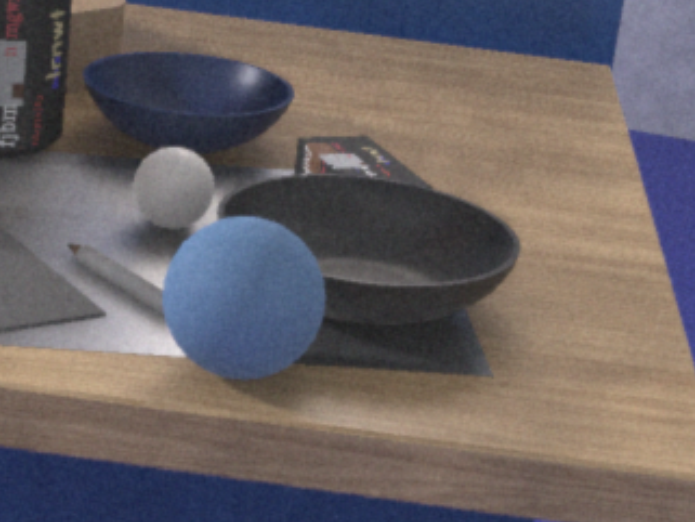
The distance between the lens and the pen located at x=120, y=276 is 858 mm.
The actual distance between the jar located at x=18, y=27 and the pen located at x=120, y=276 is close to 186 mm.
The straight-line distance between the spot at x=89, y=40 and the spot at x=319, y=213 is 259 mm.
